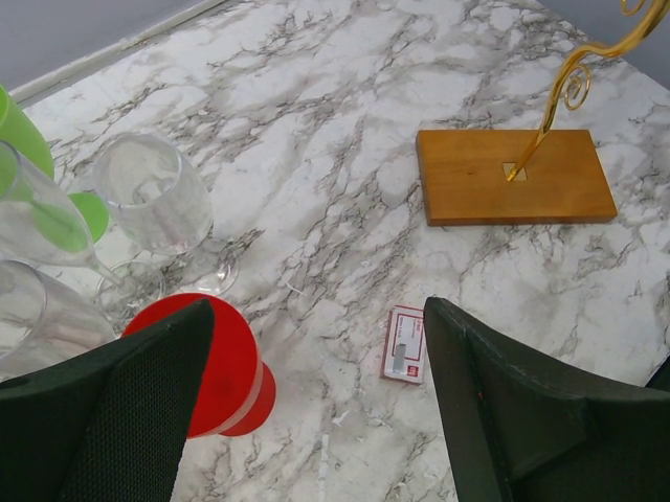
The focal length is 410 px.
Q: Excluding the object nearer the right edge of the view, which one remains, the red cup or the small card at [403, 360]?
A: The red cup.
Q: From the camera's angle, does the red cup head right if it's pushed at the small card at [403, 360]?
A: Yes.
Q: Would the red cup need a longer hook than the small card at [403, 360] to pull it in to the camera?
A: No.
